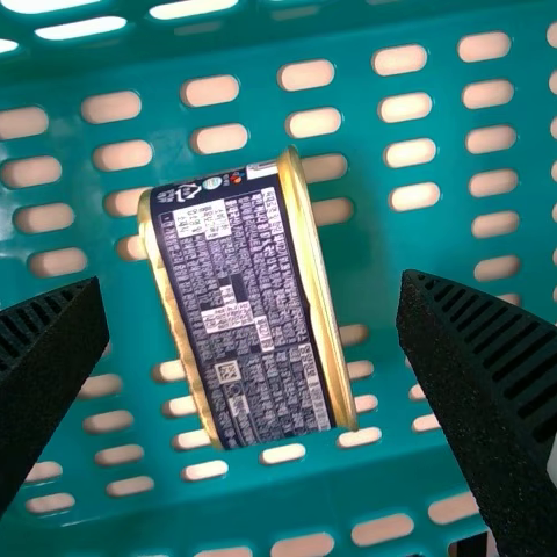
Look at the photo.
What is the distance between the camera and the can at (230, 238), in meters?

0.128m

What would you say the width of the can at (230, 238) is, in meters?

0.048m

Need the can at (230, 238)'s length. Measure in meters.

0.086m

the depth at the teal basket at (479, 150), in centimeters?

18.2cm

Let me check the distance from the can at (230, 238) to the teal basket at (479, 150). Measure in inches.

4.5in

